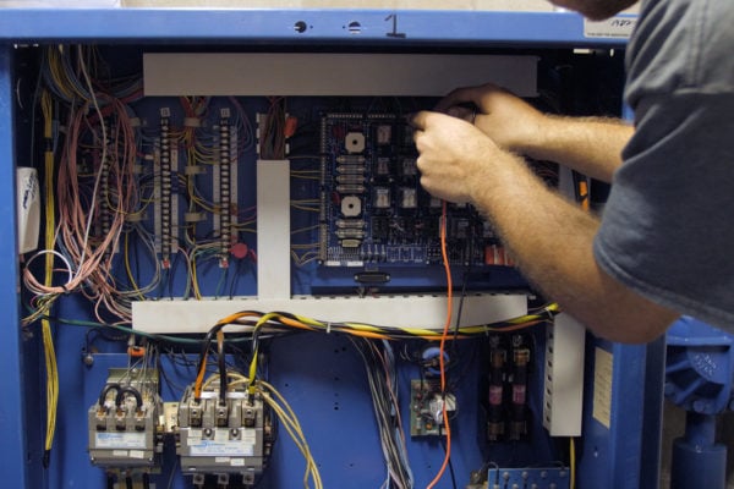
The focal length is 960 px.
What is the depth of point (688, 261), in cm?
86.0
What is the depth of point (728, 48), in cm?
81.3
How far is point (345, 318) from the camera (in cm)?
127.0
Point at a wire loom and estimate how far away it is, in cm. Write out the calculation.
Location: (377, 330)
Endpoints: (215, 325), (548, 320)
Apparent size = sqrt((548 - 215)^2 + (325 - 320)^2) = 333 px
Real size: about 43.6 cm
Distance = focal length * real size / apparent size = 960 * 43.6 / 333 = 125.7 cm
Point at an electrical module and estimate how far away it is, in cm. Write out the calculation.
Location: (127, 426)
Endpoints: (120, 483), (131, 371)
Apparent size = sqrt((131 - 120)^2 + (483 - 371)^2) = 113 px
Real size: about 14.6 cm
Distance = focal length * real size / apparent size = 960 * 14.6 / 113 = 124.0 cm
